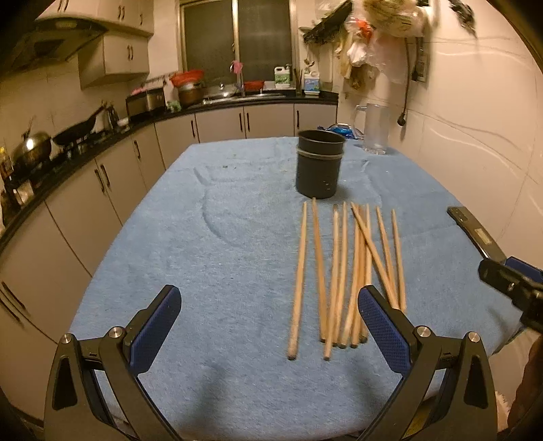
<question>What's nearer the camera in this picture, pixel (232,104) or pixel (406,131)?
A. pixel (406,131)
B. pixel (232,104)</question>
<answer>A</answer>
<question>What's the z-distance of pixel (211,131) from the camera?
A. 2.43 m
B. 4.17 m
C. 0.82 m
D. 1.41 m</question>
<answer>D</answer>
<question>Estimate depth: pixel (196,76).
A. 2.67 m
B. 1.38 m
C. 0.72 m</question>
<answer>B</answer>
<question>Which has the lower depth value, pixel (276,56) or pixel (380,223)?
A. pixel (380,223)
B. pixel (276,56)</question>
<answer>A</answer>
